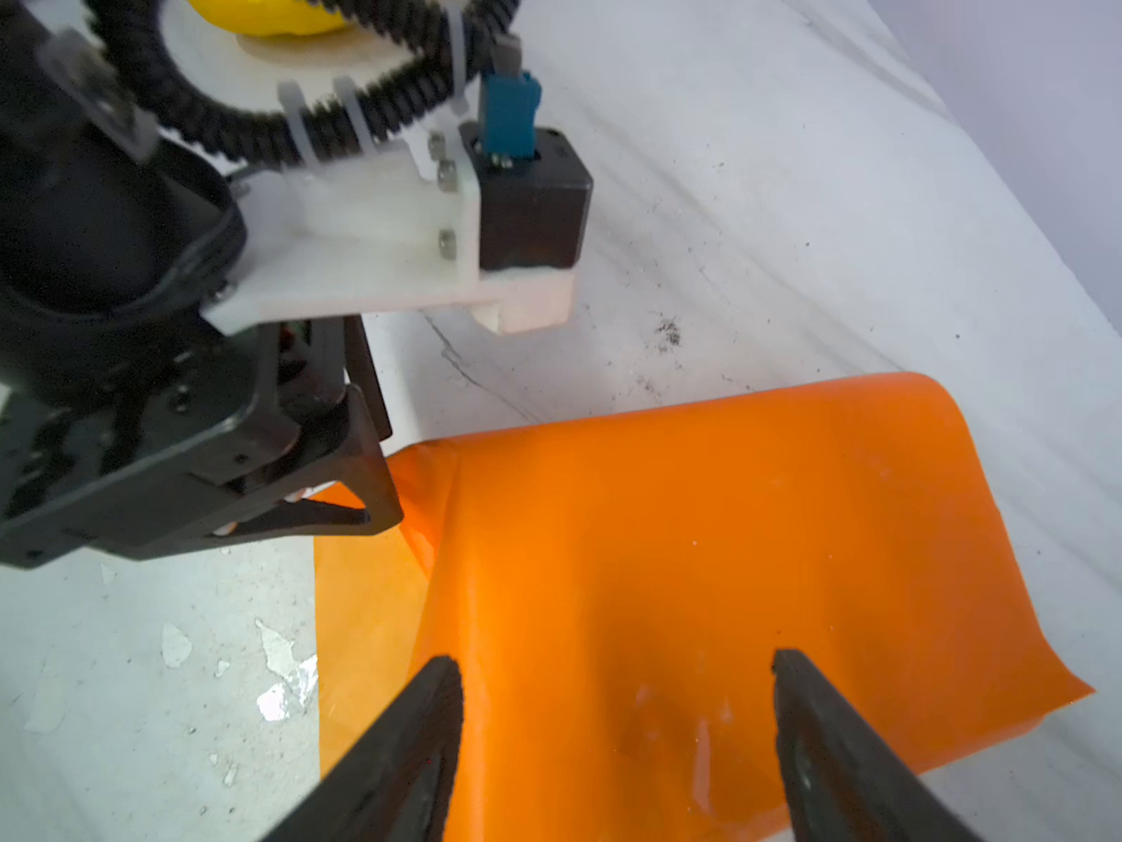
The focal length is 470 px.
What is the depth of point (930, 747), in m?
0.155
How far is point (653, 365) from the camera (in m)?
0.282
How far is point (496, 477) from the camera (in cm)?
16.5
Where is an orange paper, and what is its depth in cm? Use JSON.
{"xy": [644, 548], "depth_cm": 16.3}
